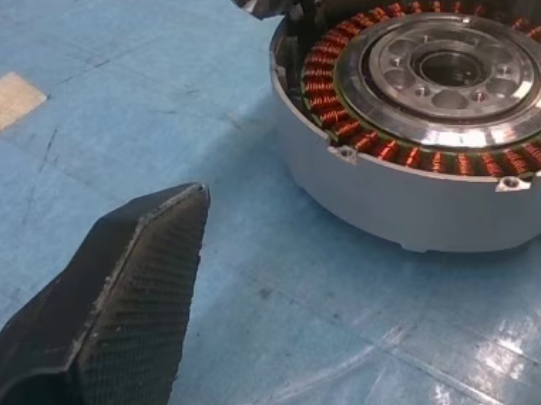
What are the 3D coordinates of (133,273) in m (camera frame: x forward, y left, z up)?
(0.076, 0.017, -0.009)

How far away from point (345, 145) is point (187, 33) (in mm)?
119

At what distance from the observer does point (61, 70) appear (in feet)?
0.67

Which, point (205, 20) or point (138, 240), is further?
point (205, 20)

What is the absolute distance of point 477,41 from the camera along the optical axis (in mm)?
136

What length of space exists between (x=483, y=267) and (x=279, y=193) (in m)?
0.06

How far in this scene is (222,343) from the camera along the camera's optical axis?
12.9cm

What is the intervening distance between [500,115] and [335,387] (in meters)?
0.07

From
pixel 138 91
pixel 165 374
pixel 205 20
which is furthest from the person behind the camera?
pixel 205 20

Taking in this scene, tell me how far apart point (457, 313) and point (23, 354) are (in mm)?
94

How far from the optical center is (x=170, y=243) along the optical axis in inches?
3.53

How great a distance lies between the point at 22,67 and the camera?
0.21 meters

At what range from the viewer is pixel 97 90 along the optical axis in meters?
0.20

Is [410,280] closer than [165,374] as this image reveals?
No

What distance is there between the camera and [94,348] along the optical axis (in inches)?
2.59

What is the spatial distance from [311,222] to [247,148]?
0.03 meters

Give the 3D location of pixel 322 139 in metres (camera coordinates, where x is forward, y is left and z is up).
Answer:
(0.116, -0.011, 0.013)

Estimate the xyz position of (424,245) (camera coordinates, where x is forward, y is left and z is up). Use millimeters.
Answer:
(124, -34, -9)

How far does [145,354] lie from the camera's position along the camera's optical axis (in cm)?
8.0

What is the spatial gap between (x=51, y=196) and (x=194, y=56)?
0.07m

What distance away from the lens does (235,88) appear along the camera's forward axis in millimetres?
190

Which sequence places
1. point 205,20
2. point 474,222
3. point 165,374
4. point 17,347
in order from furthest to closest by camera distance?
point 205,20 > point 474,222 > point 165,374 > point 17,347

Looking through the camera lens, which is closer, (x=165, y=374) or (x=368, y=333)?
(x=165, y=374)
